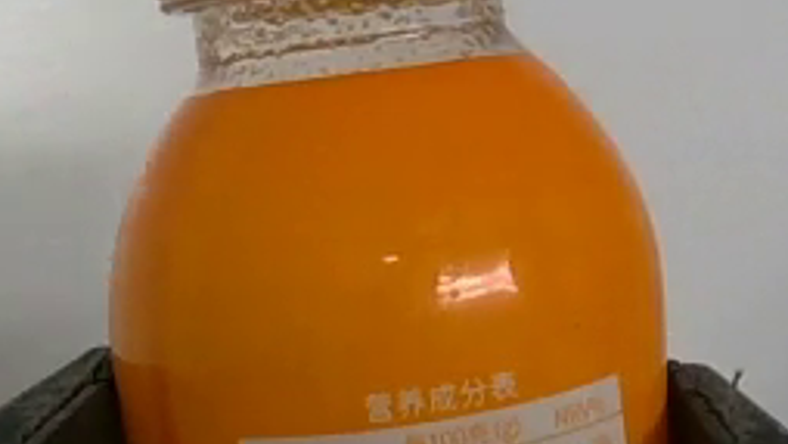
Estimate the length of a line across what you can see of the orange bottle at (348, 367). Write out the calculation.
Actual span ≈ 5.6 cm
Endpoints: (119, 387), (660, 342)
Span in the image = sqrt((660 - 119)^2 + (387 - 342)^2) = 543 px
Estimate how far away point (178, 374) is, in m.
0.118
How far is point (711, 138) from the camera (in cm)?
37.6
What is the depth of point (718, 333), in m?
0.380
